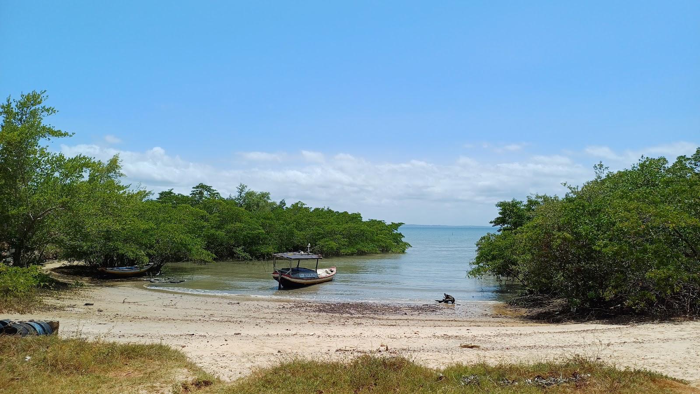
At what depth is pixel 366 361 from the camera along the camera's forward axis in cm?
770

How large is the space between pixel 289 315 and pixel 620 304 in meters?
12.5

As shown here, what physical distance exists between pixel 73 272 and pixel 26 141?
16239mm

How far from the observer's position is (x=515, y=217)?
93.6 feet

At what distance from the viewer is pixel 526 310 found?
767 inches

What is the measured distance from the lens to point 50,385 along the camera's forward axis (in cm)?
605

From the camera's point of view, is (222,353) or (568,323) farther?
(568,323)

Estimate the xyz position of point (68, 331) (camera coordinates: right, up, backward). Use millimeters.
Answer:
(-7106, -3379, -10711)

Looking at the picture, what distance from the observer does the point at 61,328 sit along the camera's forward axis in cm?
1113

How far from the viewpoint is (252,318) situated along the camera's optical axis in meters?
16.6

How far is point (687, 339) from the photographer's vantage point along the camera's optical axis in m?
9.95

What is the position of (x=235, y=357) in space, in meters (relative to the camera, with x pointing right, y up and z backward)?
(-2.35, -3.28, -8.70)

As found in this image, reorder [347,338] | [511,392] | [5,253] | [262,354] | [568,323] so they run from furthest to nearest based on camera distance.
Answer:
1. [5,253]
2. [568,323]
3. [347,338]
4. [262,354]
5. [511,392]

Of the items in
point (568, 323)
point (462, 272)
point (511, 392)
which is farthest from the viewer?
point (462, 272)

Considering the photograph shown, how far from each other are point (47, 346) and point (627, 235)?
1518 cm

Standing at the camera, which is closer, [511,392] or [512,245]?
[511,392]

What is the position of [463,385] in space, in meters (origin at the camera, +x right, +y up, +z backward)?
(1.77, -2.93, -6.61)

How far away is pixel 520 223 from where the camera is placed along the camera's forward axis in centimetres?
2838

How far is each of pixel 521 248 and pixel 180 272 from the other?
28.2 m

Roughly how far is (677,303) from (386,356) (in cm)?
1120

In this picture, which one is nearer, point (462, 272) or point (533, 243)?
point (533, 243)

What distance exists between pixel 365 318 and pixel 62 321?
10.5 metres

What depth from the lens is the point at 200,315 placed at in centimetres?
1664
